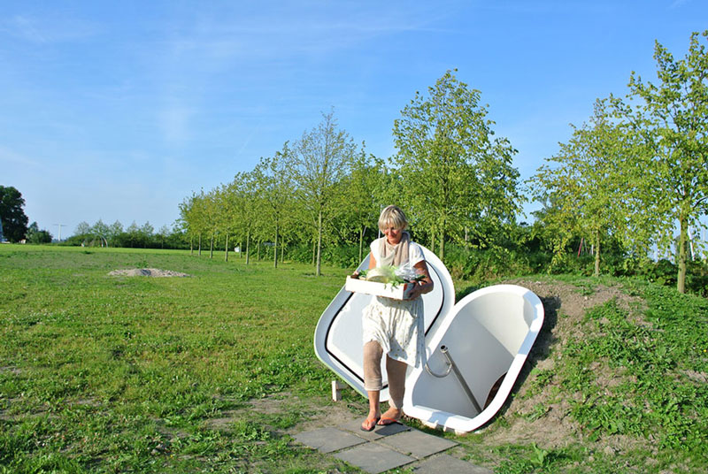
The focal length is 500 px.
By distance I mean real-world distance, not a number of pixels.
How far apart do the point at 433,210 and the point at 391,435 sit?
11773 mm

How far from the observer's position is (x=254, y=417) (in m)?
5.02

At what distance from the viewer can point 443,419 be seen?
196 inches

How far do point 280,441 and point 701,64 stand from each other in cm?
1278

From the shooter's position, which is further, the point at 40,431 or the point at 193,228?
the point at 193,228

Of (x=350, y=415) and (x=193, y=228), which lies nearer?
(x=350, y=415)

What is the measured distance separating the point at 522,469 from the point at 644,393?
57.7 inches

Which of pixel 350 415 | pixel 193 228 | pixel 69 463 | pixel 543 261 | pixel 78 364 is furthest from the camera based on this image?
pixel 193 228

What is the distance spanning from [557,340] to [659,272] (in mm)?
13832

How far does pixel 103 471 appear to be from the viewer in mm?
3566

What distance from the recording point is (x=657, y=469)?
375 centimetres

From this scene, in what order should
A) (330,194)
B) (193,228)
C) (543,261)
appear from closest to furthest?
(543,261), (330,194), (193,228)

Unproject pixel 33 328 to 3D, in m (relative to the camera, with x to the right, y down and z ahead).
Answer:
(-5.87, 1.68, 9.22)

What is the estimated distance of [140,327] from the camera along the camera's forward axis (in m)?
9.87

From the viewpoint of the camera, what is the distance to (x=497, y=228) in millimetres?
16359

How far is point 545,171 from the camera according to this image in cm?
1911

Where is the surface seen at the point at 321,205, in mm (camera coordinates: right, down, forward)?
(-1757, -1709, 27406)

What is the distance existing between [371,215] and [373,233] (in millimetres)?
4936

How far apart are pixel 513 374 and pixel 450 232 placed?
11.0m

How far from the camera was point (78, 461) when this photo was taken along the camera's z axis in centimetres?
374

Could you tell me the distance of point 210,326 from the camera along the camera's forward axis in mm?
10375

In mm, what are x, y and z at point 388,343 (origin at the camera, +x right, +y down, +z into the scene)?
(317, 991, 4684)

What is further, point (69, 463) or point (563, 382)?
point (563, 382)
